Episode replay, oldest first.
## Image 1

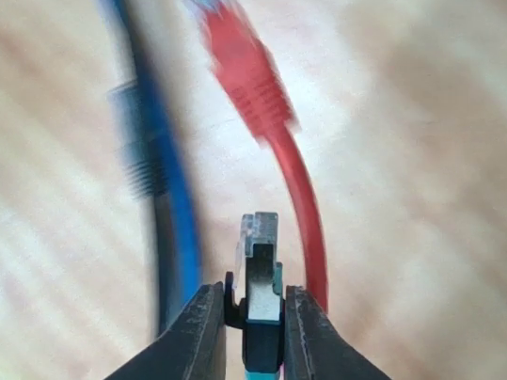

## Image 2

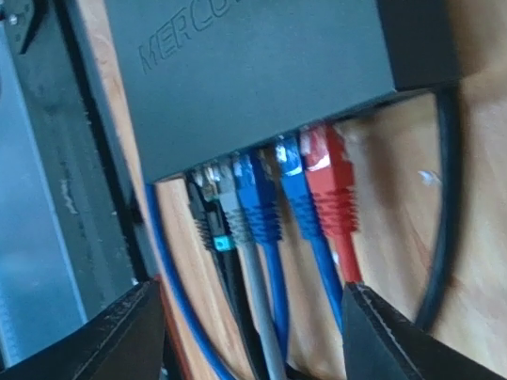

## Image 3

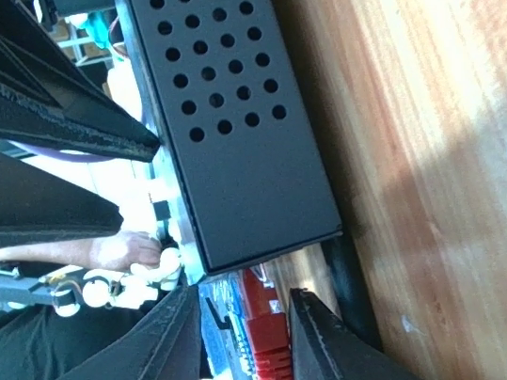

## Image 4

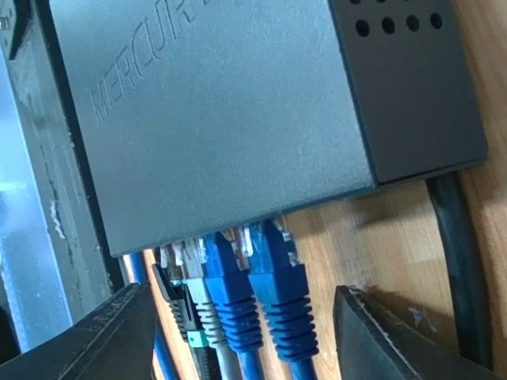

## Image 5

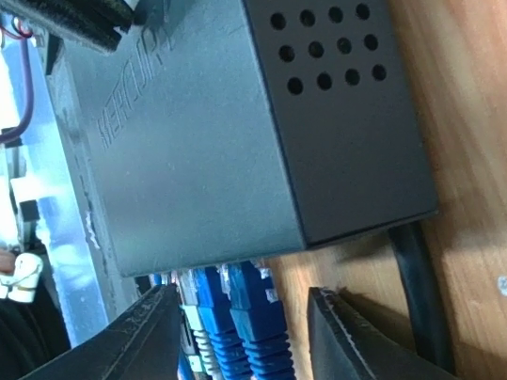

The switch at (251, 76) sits 9 cm from the camera.
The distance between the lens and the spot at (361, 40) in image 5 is 10 cm.
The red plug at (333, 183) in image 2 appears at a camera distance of 18 cm.
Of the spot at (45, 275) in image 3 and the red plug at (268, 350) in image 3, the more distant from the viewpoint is the spot at (45, 275) in image 3.
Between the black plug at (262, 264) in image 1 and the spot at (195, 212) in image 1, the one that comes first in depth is the black plug at (262, 264) in image 1.
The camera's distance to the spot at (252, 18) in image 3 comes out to 12 cm.
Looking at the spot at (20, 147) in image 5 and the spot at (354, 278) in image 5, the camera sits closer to the spot at (354, 278) in image 5.
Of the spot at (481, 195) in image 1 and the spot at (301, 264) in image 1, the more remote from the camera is the spot at (301, 264) in image 1.
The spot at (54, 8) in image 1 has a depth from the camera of 25 cm.
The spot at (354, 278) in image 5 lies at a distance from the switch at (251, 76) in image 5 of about 6 cm.
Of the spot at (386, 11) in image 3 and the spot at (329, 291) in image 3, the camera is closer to the spot at (386, 11) in image 3.
